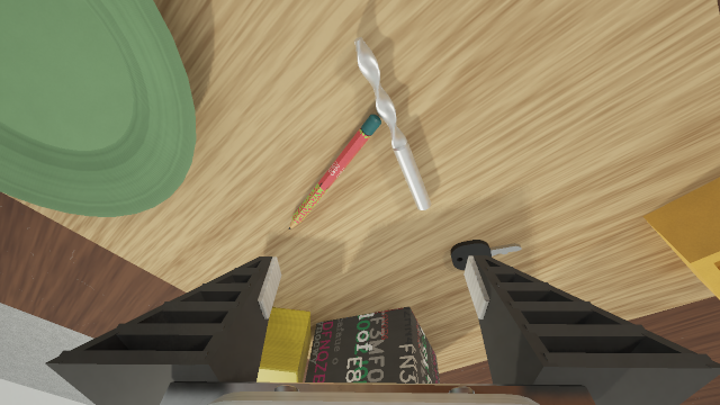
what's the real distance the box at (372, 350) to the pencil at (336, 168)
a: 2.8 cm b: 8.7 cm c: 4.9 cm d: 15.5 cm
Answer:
d
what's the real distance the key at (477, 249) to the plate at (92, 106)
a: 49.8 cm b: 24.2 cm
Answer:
b
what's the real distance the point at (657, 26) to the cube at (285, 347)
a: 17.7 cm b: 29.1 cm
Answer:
b
